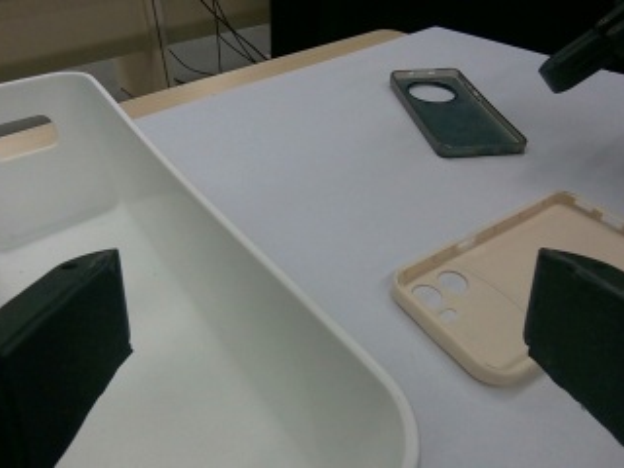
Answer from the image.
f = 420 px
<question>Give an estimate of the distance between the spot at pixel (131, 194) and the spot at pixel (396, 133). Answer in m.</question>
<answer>In the real scene, the spot at pixel (131, 194) and the spot at pixel (396, 133) are separated by 0.247 m, point to point.</answer>
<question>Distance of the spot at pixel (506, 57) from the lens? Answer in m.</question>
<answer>The z-distance from the camera to the spot at pixel (506, 57) is 0.549 m.</answer>
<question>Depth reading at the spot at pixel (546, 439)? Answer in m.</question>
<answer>The estimated depth of the spot at pixel (546, 439) from the camera is 0.186 m.</answer>
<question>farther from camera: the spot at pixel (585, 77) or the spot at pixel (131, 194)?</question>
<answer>Checking the spot at pixel (585, 77) against the spot at pixel (131, 194), the farther from the camera turns out to be the spot at pixel (585, 77).</answer>
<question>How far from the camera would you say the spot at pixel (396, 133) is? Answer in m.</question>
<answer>Looking through the camera, the spot at pixel (396, 133) is about 0.399 m away.</answer>
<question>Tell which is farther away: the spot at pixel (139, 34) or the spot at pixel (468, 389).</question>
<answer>Of the spot at pixel (139, 34) and the spot at pixel (468, 389), the more remote from the camera is the spot at pixel (139, 34).</answer>
